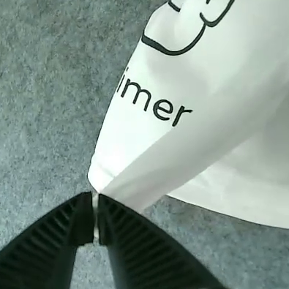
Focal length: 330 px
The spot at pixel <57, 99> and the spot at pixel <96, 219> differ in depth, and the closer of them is the spot at pixel <96, 219>.
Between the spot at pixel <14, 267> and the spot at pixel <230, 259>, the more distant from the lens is the spot at pixel <230, 259>.
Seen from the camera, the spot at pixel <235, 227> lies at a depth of 20.1 centimeters.
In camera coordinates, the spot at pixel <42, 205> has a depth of 26.8 centimeters.
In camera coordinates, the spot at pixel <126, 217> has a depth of 11.4 centimeters.
